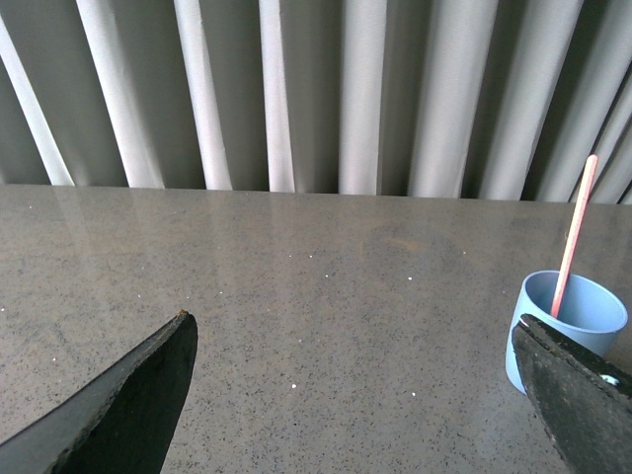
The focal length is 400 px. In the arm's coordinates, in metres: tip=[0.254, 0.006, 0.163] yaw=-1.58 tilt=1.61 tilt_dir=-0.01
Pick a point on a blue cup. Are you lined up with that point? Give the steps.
Blue cup: at (591, 316)
Where the gripper would land, going straight down: below the picture
Offset right in the picture ≈ 0.241 m
Offset up in the picture ≈ 0.197 m
Picture right, in the arm's axes = (cos(yaw), sin(yaw)) = (cos(-1.58), sin(-1.58)) = (-0.009, -1.000)
Picture up, in the arm's axes = (-sin(yaw), cos(yaw)) = (1.000, -0.009)
Move = offset right × picture right + offset up × picture up = 0.241 × (-0.009, -1.000) + 0.197 × (1.000, -0.009) = (0.195, -0.243) m
New position = tip + move = (0.254, 0.006) + (0.195, -0.243) = (0.449, -0.237) m
Length of the move = √(0.195² + (-0.243)²) = 0.312 m
Lined up (within 0.02 m)? 0.312 ≥ 0.02, so no
